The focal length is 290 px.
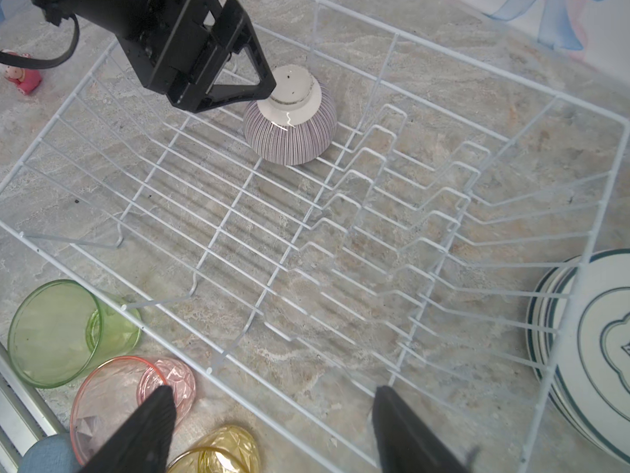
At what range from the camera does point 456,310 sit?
342 millimetres

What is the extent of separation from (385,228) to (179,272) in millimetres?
247

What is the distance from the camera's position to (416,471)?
7.3cm

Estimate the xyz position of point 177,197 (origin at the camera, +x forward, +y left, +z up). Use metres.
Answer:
(0.350, 0.175, 0.046)

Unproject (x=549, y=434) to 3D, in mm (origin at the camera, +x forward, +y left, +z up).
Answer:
(320, -222, -178)

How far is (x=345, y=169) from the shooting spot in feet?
1.22

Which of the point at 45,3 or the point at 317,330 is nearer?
the point at 45,3

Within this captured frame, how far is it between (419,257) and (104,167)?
1.343 feet

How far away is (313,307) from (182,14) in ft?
0.88

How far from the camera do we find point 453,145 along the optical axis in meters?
0.39

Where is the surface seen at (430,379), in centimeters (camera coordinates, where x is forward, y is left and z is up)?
(32.2, -11.6, -13.8)

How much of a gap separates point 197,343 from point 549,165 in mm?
455

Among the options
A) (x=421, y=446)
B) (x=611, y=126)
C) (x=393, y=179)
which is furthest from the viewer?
(x=611, y=126)

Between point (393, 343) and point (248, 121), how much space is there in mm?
276

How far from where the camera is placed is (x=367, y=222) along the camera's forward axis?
1.178 ft

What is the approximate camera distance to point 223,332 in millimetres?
316

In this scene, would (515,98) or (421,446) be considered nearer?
(421,446)

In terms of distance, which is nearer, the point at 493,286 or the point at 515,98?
the point at 493,286

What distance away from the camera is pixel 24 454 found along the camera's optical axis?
0.26 meters

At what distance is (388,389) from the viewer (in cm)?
9.3

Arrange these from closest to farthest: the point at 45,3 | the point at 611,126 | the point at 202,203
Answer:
the point at 45,3 < the point at 202,203 < the point at 611,126

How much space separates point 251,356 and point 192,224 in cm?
16.1

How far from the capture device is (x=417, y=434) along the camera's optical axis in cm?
7.5
